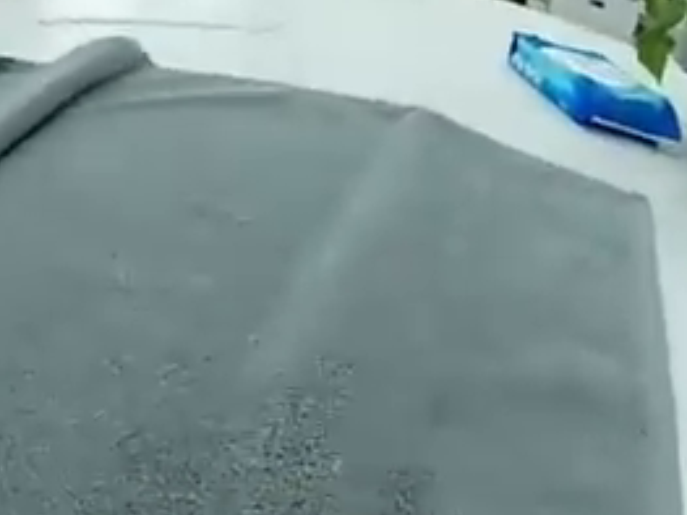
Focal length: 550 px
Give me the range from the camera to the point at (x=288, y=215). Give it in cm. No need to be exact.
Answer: It's roughly 23 centimetres from the lens.
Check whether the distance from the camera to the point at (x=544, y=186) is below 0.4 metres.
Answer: yes
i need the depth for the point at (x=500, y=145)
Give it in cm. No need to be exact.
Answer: That's 33 centimetres.
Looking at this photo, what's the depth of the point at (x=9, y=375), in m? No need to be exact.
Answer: 0.15 metres or so.
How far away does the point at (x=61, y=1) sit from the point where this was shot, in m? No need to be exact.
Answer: Its depth is about 0.62 metres.
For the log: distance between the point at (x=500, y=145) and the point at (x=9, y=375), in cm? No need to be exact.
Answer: About 29 centimetres, straight-line.
